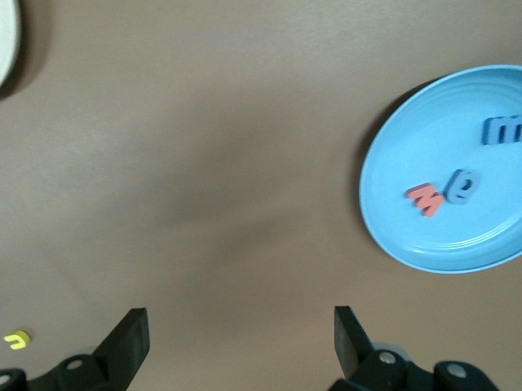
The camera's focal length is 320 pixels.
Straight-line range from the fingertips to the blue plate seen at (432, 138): 9.5 in.
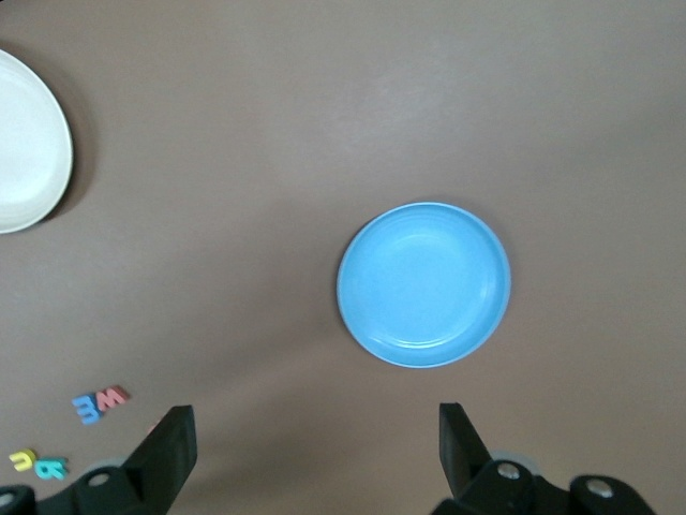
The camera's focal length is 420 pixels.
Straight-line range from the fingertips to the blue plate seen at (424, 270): 13.8 in.
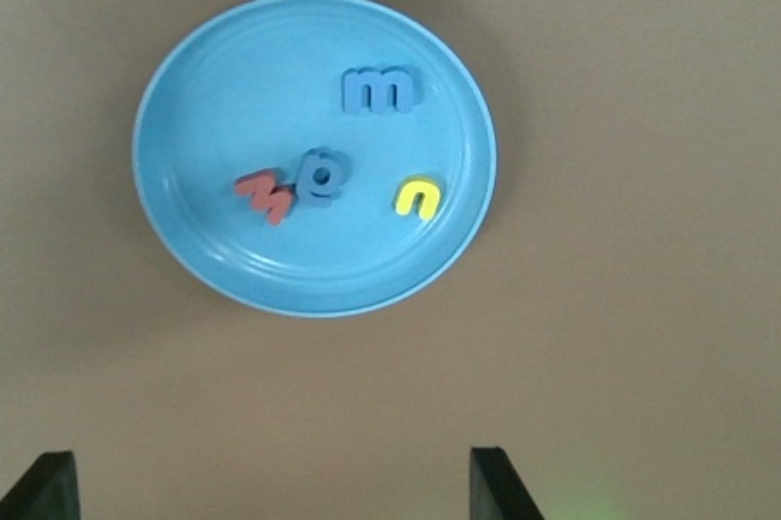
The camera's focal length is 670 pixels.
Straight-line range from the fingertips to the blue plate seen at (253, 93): 9.4 in.
